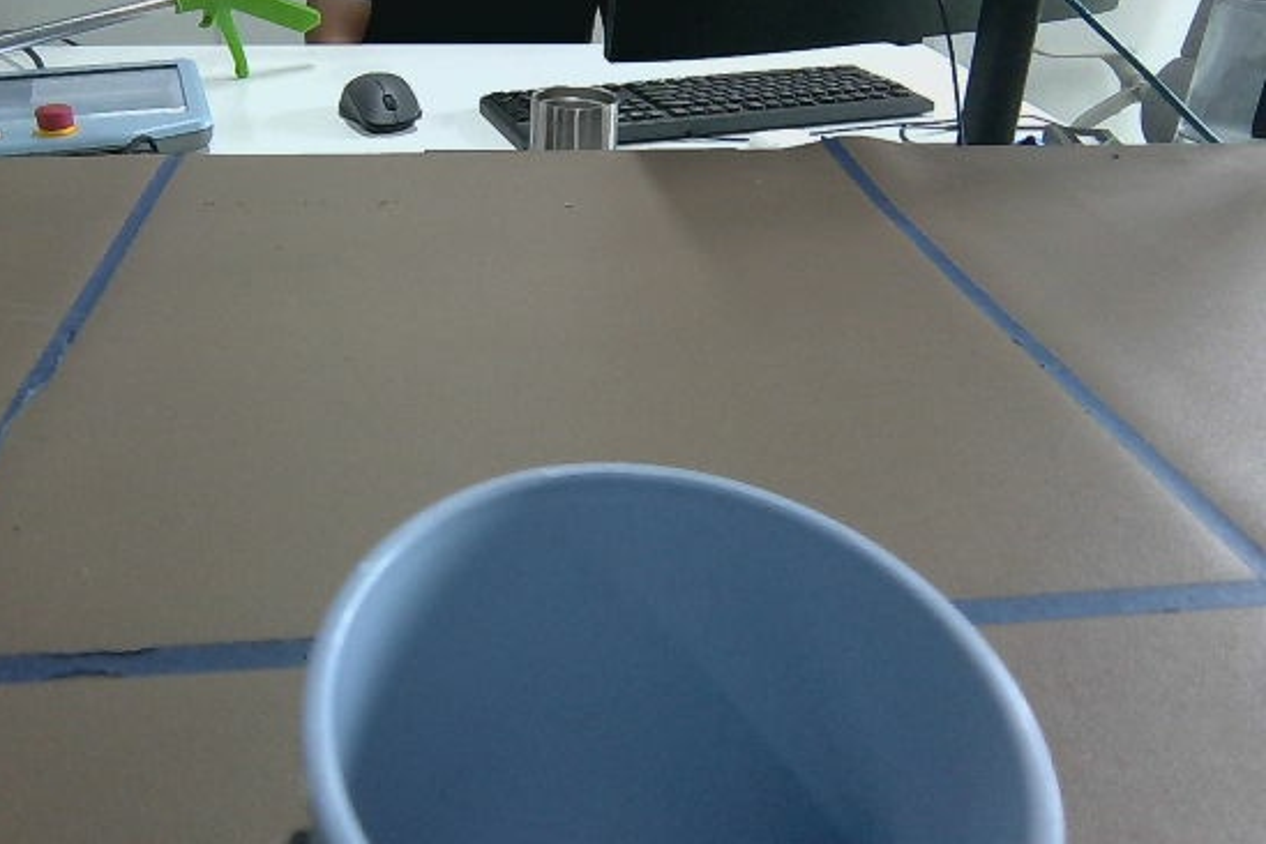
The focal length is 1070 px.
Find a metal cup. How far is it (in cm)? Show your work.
Position in the image: (566, 116)
Edge pixels: (531, 117), (616, 117)
Span in the image = 616 − 531 = 85 px
Actual span ≈ 5.5 cm
Depth = focal length × actual span ÷ span in the image = 1070 × 5.5 ÷ 85 = 69.2 cm
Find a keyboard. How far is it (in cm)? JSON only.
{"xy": [679, 107], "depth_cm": 101.8}
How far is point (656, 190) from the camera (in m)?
0.60
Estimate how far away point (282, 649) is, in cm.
28.6
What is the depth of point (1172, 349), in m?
0.45
